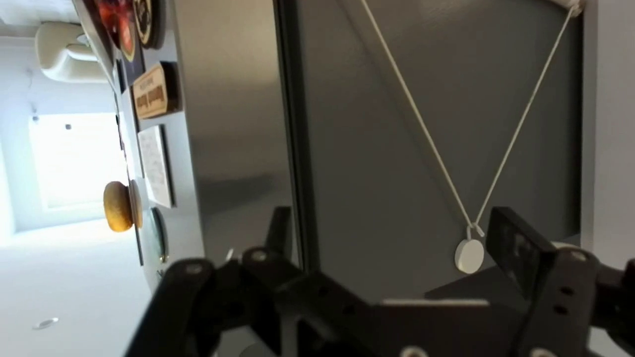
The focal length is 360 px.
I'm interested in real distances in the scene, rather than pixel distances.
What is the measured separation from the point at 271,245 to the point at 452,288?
0.889 ft

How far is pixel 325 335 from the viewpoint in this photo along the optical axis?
0.08m

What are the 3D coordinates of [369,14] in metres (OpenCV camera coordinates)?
(0.037, -0.126, 0.279)

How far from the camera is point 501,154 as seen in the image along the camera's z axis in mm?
363

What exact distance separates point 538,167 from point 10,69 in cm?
408.5

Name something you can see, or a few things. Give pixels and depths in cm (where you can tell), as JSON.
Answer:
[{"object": "small round white hook", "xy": [469, 256], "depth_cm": 34.1}, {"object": "cord", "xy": [412, 104]}]

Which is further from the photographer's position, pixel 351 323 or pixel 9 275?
pixel 9 275

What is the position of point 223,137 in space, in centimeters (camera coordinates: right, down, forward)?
(-5.9, -2.6, 22.4)

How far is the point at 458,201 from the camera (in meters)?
0.34

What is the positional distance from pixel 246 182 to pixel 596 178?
38.5 cm

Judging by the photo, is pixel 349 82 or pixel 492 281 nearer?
pixel 349 82

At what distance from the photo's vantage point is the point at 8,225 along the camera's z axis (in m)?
3.17

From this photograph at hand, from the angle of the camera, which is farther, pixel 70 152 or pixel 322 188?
pixel 70 152

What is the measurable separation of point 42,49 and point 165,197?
234.6 centimetres

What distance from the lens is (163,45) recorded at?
8.86 inches

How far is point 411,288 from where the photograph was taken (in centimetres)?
31.9

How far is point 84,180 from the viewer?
3.41 metres

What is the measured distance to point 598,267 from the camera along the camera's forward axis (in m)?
0.11
